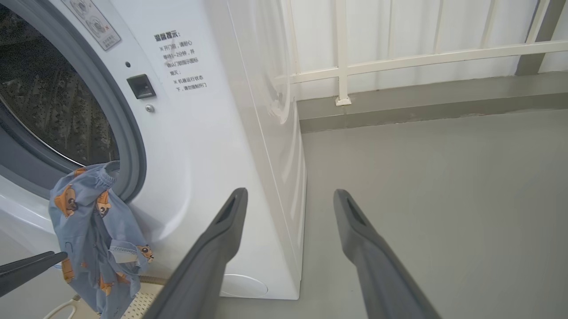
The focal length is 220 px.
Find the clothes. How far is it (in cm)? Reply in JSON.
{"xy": [92, 231], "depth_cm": 31.7}
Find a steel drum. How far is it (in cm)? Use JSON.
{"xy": [44, 97], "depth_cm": 43.5}
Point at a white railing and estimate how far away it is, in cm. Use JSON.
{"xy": [400, 63], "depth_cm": 85.6}
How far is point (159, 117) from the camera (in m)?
0.227
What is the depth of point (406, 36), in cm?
85.3
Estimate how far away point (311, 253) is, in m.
0.513
